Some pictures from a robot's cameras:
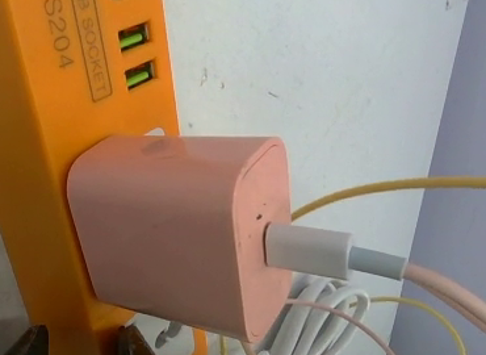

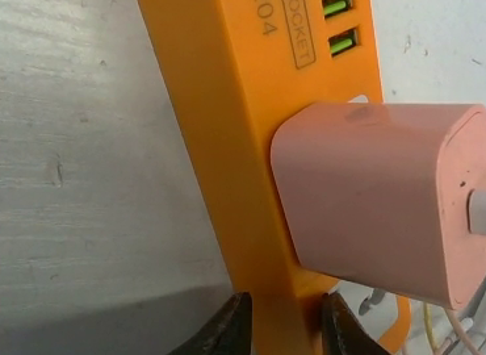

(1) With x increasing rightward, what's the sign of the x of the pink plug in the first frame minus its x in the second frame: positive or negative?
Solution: negative
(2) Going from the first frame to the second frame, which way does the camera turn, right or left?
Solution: left
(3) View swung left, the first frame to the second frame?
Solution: yes
